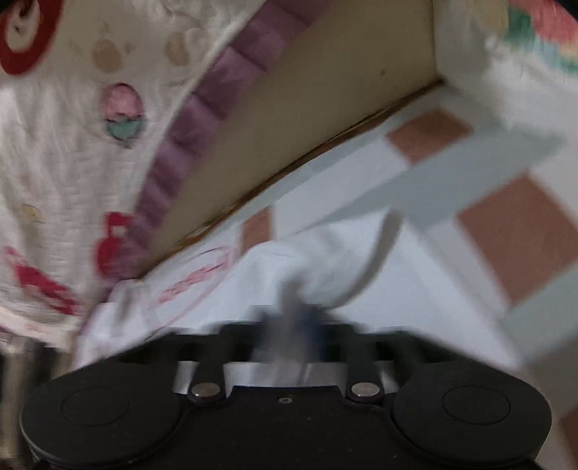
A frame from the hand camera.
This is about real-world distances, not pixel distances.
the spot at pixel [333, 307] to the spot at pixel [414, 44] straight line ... 292 mm.
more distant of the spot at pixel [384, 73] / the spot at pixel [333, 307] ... The spot at pixel [384, 73].
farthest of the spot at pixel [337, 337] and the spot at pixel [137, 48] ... The spot at pixel [137, 48].
